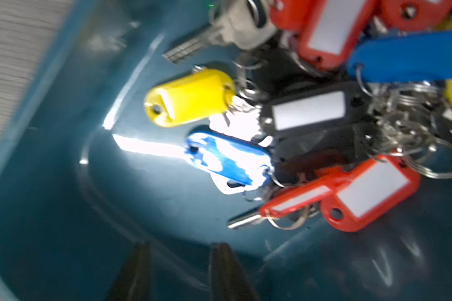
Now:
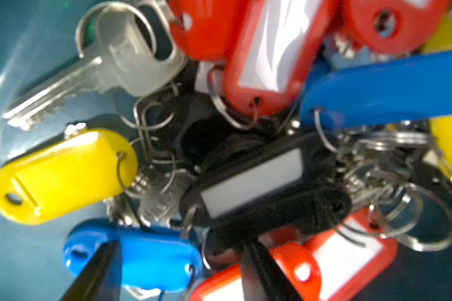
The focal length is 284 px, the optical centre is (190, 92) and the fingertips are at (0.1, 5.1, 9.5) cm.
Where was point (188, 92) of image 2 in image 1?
[274, 49]
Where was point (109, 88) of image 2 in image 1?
[227, 43]
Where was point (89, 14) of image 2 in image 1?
out of view
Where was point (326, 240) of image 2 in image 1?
[364, 171]
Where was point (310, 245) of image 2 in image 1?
[352, 173]
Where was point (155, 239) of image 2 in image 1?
[243, 145]
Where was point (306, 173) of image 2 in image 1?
[347, 112]
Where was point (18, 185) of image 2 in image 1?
[160, 101]
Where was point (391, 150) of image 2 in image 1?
[420, 106]
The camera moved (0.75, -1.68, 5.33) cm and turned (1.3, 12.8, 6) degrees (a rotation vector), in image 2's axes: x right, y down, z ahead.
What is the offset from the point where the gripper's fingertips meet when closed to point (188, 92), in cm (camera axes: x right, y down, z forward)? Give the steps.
Match in image 1: (274, 49)
Lens distortion: small, but non-square pixels can throw off triangulation
Depth ~ 8.5 cm
Right of the camera = (x - centre x) * depth / focal length = (188 - 190) * 8.5 / 284 = -0.1 cm
Down from the camera = (y - centre y) * depth / focal length = (92 - 92) * 8.5 / 284 = 0.0 cm
From the fingertips = (right, down, depth) - fingertips = (-0.1, 0.0, 8.5) - (0.1, 5.1, 9.5) = (-0.2, -5.1, -1.0) cm
If I closed now, would that point be between the fingertips? no
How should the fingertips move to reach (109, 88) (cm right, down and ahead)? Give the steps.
Match in image 1: (227, 43)
Lens distortion: small
Corrected for the turn = (227, 43) rotated by (-1.3, -12.8, -6) degrees = (158, 49)
Disparity in x = 158 - 109 = 49 px
Pixels from centre = 158 - 190 = -32 px
Depth = (focal length * move right - pixels from centre * move ahead) / disparity = (284 * 0.75 - (-32) * 5.33) / 49 = (213 - (-170.56)) / 49 = 383.56 / 49 = 7.8 cm
Right of the camera = (x - centre x) * depth / focal length = (109 - 190) * 7.8 / 284 = -2.2 cm
Down from the camera = (y - centre y) * depth / focal length = (88 - 92) * 7.8 / 284 = -0.1 cm
From the fingertips = (right, down, depth) - fingertips = (-2.2, -0.1, 7.8) - (0.1, 5.1, 9.5) = (-2.3, -5.2, -1.7) cm
If I closed now, would that point be between the fingertips? no
